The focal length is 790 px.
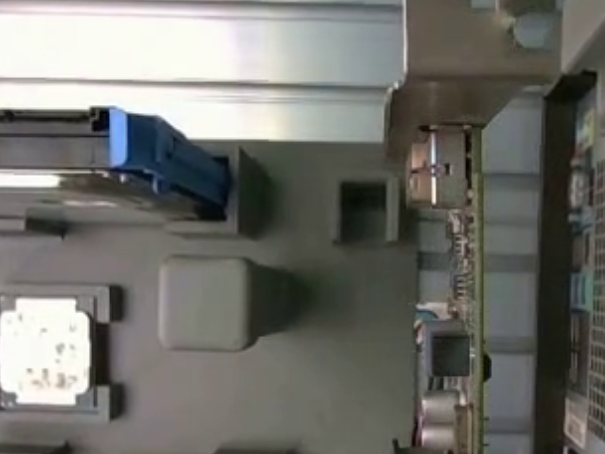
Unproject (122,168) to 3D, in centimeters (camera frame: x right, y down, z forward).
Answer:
(-5.1, -1.6, 23.6)

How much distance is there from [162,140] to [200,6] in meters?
0.17

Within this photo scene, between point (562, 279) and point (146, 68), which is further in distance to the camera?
point (146, 68)

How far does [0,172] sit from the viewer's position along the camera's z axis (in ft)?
0.81

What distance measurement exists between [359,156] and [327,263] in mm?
54

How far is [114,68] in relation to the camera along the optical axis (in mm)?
407

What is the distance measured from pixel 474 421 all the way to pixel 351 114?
0.856 ft

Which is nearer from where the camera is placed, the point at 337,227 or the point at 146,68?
the point at 337,227

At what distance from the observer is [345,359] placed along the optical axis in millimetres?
380

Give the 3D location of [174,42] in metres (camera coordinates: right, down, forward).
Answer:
(-0.061, -0.089, 0.404)

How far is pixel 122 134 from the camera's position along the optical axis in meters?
0.23

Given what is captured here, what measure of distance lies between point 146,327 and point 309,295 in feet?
0.27

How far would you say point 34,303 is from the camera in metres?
0.38

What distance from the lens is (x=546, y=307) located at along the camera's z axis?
1.163ft

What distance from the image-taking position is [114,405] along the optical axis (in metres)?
0.39

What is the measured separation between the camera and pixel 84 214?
38.7 centimetres

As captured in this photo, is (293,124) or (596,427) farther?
(293,124)

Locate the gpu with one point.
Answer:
[460,325]
